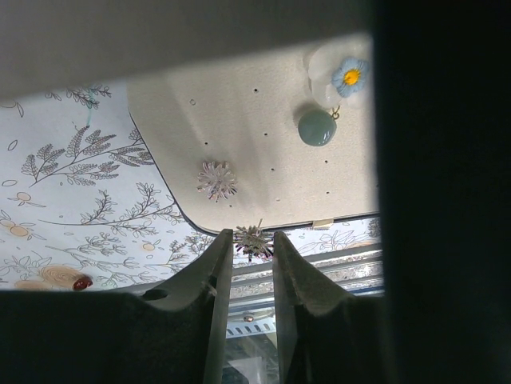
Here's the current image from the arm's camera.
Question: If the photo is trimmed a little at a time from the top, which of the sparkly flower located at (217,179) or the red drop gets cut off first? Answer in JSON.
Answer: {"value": "the sparkly flower"}

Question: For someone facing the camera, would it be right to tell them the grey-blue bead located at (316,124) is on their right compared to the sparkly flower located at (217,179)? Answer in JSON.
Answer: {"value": "no"}

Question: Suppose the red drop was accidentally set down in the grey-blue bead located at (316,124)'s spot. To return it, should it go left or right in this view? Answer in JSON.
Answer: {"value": "left"}

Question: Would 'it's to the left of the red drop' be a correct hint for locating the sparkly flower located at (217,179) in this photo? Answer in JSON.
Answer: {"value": "no"}

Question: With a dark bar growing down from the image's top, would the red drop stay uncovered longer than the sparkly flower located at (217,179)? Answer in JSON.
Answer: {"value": "yes"}

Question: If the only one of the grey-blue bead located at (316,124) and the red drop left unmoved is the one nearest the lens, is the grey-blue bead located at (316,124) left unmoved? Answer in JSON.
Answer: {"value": "yes"}

